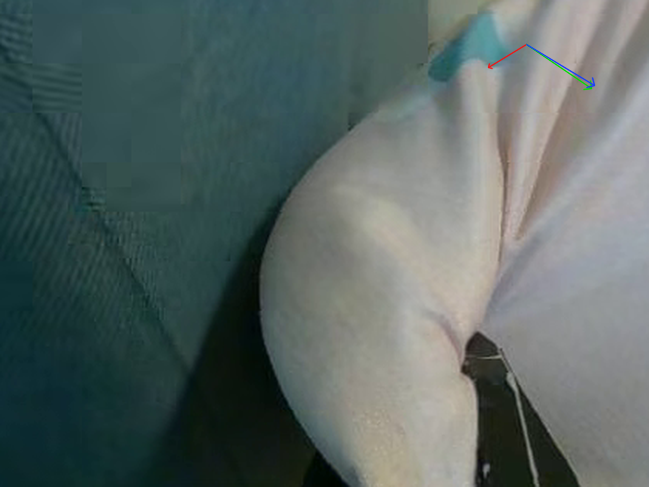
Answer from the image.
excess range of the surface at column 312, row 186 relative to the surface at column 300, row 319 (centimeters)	2.3
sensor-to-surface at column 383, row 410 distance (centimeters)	7.0
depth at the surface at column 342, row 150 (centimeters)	11.9
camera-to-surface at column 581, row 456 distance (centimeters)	9.2
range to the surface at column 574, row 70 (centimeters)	12.3
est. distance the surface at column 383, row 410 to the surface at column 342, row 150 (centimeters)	6.0
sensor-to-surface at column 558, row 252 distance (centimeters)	11.1
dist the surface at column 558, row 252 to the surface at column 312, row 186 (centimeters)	4.6
